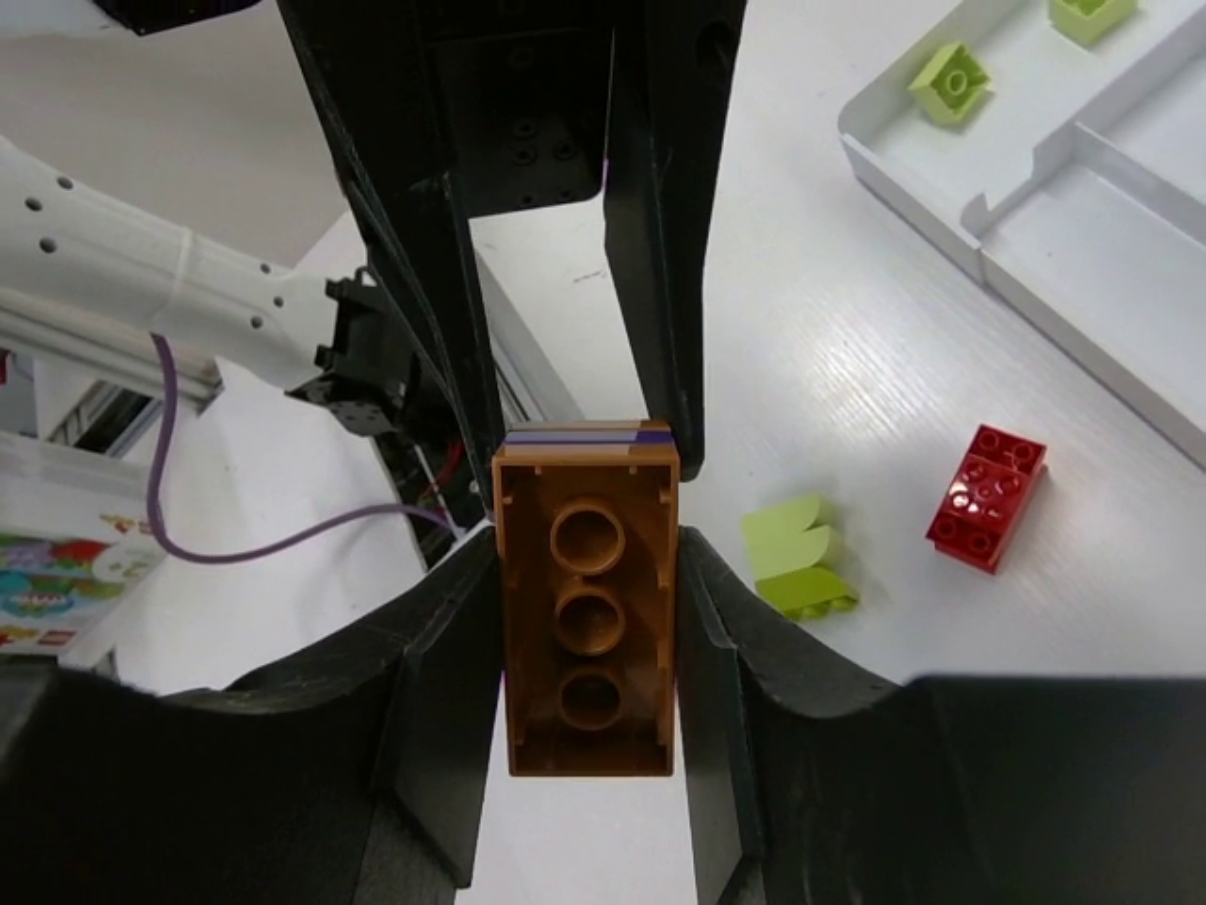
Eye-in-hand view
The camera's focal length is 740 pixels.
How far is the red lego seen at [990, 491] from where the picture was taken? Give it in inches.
It's 13.8 inches away.
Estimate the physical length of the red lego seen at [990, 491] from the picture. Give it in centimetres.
I'd say 6.5 centimetres.
